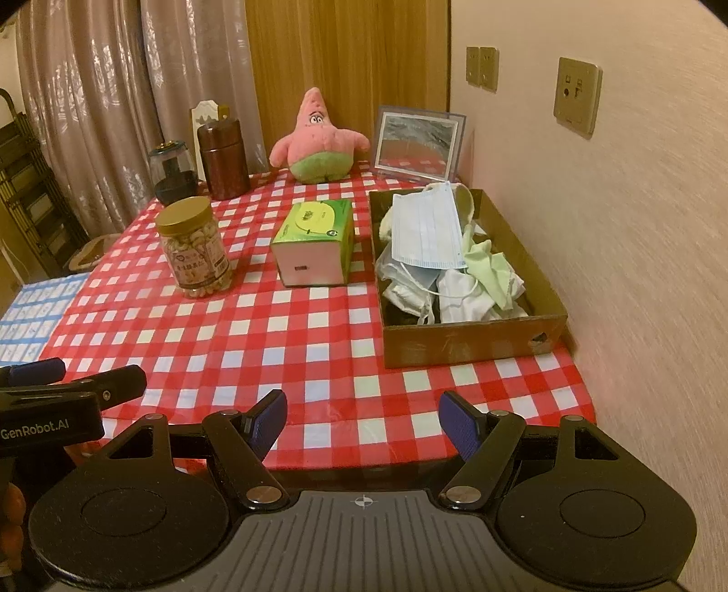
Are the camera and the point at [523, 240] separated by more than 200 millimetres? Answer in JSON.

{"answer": true}

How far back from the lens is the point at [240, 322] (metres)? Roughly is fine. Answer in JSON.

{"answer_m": 0.46}

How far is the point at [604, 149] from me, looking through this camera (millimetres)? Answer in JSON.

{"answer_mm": 267}

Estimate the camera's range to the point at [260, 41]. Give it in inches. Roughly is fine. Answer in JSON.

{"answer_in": 25}

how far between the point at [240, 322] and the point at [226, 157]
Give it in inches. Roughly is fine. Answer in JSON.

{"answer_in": 19}

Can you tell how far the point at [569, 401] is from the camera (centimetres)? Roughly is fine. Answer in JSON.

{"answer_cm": 33}

